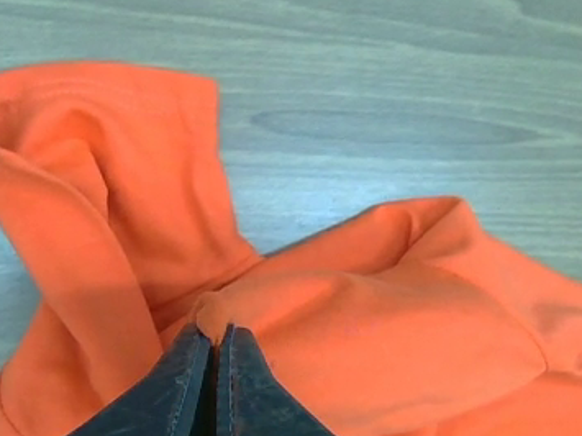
[request] Which of these two is further from the camera: the point at 351,168, the point at 210,386?
[reply] Of the point at 351,168 and the point at 210,386, the one with the larger depth is the point at 351,168.
[request] Which is the far one, the point at 25,208 or the point at 407,163?
[reply] Ranking the point at 25,208 and the point at 407,163 by depth, the farther comes out as the point at 407,163.
[request] Between the point at 528,182 and the point at 59,169, what's closest to the camera?
[reply] In this photo, of the point at 528,182 and the point at 59,169, the one closer to the camera is the point at 59,169.
[request] What's the z-distance of the point at 379,338 from the camera?
[reply] Along the camera's viewing axis, the point at 379,338 is 24.6 cm out.
